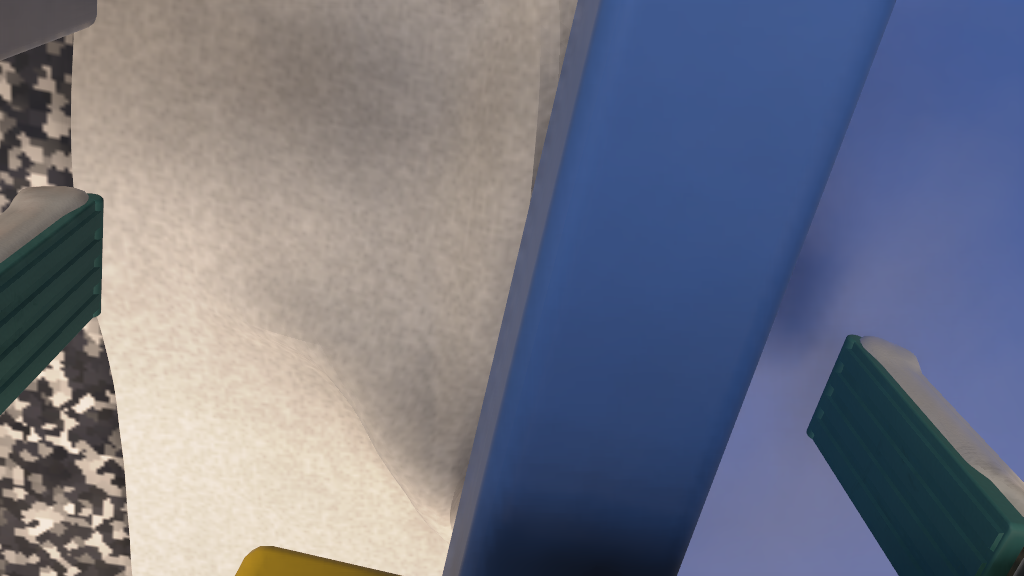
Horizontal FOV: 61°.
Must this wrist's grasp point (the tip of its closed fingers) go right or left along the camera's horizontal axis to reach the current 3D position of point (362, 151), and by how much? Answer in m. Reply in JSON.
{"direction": "left", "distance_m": 0.034}

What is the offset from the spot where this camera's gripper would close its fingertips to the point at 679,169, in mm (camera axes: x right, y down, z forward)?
(14, -13, -128)

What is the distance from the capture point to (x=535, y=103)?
213 mm

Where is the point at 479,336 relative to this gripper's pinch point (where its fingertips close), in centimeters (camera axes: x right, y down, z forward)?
(-0.3, 0.7, 6.6)

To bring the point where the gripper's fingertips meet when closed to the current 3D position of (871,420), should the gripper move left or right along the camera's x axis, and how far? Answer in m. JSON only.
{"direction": "right", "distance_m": 0.072}

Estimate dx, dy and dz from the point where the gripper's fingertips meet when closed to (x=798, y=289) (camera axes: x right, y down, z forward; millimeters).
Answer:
(69, -6, 19)

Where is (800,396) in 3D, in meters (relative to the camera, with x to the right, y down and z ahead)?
(0.067, 0.025, 0.203)

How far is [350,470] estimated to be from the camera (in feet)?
0.904

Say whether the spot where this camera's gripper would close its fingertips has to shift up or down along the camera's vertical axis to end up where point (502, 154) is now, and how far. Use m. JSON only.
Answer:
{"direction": "up", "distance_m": 0.040}

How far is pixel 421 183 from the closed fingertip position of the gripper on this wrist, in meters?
0.074

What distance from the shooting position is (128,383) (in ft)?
0.847

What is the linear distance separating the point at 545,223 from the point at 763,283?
0.040 feet

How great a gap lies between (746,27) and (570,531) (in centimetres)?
3.1

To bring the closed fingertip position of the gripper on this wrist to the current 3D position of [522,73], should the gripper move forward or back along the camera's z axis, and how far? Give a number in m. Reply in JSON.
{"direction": "forward", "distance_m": 0.039}

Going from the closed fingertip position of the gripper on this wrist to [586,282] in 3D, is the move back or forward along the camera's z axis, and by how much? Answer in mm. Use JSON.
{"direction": "back", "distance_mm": 125}

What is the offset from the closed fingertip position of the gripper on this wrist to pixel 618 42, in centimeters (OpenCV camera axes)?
(1.1, -1.8, -13.0)

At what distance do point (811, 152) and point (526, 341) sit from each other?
18 mm

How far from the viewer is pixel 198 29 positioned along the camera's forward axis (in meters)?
0.218

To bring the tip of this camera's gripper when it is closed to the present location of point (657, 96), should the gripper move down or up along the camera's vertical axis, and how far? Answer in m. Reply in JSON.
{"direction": "up", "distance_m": 0.016}

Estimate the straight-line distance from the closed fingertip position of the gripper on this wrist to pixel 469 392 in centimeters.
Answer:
7.5
